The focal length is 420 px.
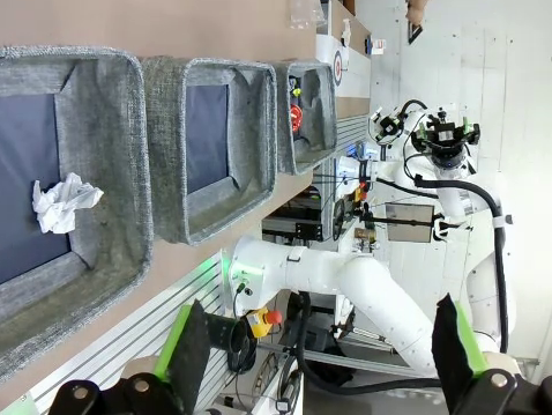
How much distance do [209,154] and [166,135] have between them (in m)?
0.21

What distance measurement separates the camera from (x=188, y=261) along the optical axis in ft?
2.07

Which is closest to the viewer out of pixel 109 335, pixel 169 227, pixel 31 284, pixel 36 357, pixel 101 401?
pixel 101 401

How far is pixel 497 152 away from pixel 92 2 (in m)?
3.44

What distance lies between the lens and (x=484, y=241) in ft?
11.04

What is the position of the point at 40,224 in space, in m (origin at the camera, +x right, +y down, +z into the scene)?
(-0.215, 0.016, 0.343)

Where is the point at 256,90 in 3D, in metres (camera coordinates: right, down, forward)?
(-0.033, -0.194, 0.681)

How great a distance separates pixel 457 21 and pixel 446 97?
666 millimetres

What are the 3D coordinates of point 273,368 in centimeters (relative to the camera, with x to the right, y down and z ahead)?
(-1.2, 50.5, 125.7)

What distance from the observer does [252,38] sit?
739mm

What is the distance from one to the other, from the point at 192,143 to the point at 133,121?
0.751 feet

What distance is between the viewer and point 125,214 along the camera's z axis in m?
0.40

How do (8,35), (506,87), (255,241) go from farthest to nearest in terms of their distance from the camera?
1. (506,87)
2. (255,241)
3. (8,35)

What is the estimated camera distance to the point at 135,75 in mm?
351

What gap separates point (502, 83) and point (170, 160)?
3.36m

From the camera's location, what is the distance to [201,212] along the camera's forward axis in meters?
0.62

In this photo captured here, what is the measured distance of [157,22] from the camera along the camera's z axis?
48.7cm

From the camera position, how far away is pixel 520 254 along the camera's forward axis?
10.644 ft

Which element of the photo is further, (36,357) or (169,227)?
(169,227)

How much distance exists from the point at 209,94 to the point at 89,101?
0.874 ft

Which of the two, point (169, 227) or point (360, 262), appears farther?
point (360, 262)

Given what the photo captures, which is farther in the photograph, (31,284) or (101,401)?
(31,284)

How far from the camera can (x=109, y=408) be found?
9.1 cm
